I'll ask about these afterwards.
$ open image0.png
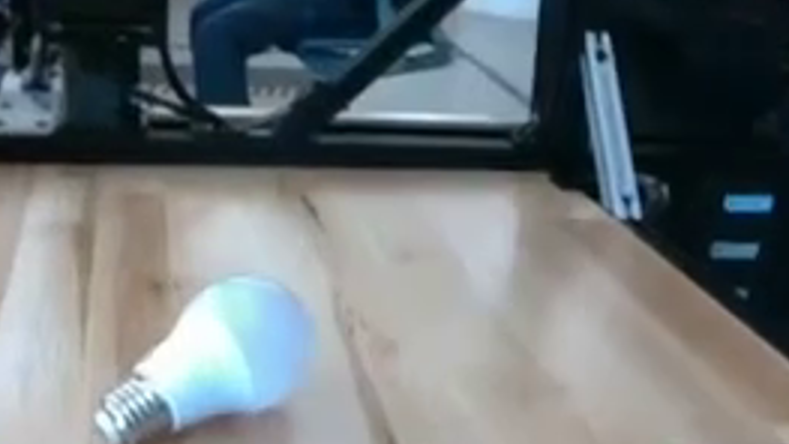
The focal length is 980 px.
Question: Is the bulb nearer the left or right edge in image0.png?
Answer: Left.

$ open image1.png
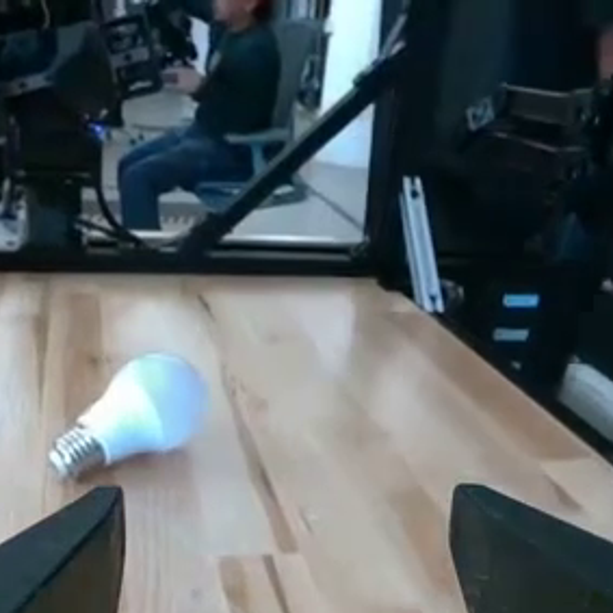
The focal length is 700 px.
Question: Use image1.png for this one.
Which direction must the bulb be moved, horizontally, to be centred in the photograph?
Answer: Right.

